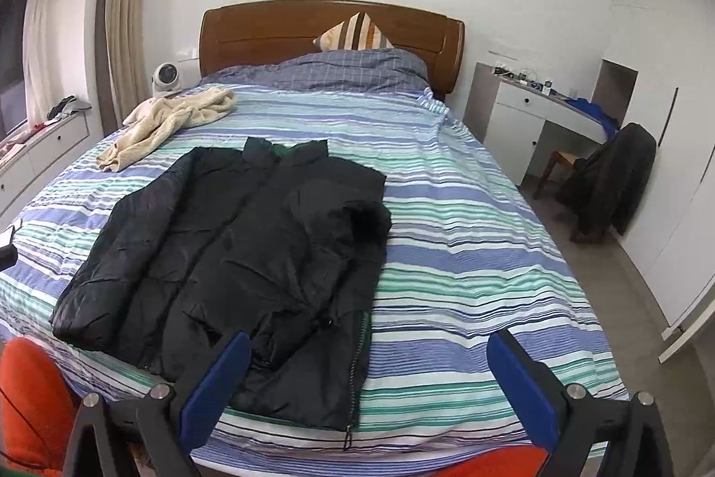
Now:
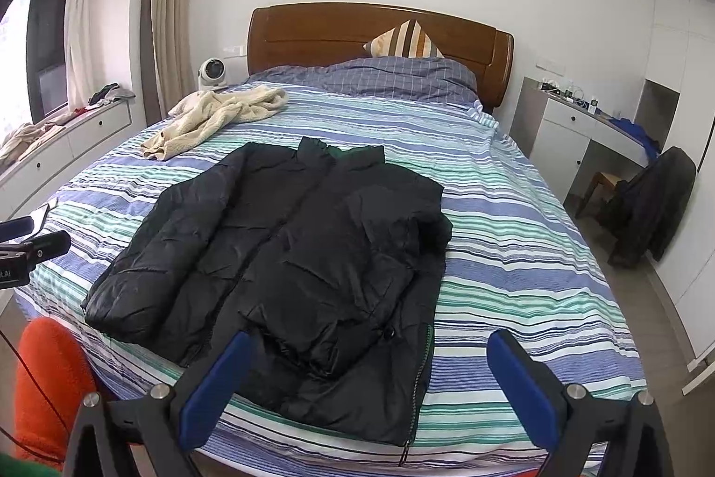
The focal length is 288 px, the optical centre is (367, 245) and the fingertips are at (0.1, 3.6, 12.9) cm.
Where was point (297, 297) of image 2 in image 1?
[235, 293]
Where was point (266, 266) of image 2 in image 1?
[209, 267]
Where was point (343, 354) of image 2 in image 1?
[281, 345]
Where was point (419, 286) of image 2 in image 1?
[357, 274]
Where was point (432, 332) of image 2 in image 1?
[369, 318]
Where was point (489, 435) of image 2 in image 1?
[439, 417]
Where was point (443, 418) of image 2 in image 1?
[388, 402]
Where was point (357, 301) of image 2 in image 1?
[295, 293]
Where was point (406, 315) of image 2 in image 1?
[342, 303]
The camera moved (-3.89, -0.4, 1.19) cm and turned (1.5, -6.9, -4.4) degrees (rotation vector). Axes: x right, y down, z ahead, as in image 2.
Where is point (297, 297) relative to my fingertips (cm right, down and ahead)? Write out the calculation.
Match in image 1: (235, 293)
Lens distortion: too large to triangulate
Depth by eye ~ 28.5 cm
Right of the camera ~ -7.2 cm
Down from the camera ~ 5.3 cm
From the fingertips = (right, down, depth) - fingertips = (-7.2, 5.3, 28.5) - (0.1, 3.6, 12.9) = (-7.3, 1.7, 15.6) cm
Is that point where the fingertips would close? no
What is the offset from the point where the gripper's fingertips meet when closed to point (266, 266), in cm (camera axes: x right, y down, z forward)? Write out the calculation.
Match in image 1: (209, 267)
Lens distortion: too large to triangulate
Depth by eye ~ 35.0 cm
Right of the camera ~ -12.9 cm
Down from the camera ~ 2.7 cm
From the fingertips = (right, down, depth) - fingertips = (-12.9, 2.7, 35.0) - (0.1, 3.6, 12.9) = (-13.0, -0.9, 22.1) cm
Is that point where the fingertips would close? no
